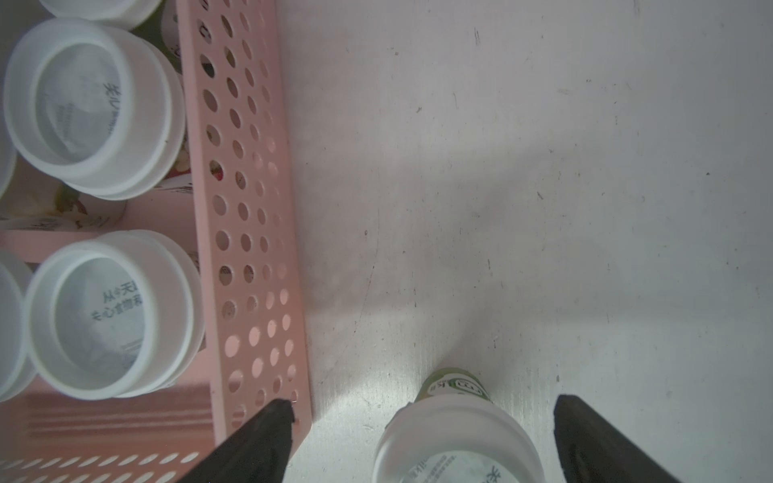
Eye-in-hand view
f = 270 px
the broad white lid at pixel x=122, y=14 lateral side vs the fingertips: Left
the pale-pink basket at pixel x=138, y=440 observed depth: 192 mm
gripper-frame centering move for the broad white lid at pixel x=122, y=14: 136 mm left / 123 mm up
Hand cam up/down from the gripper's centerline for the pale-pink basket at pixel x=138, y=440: Down
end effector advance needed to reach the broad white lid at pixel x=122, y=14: 95 mm
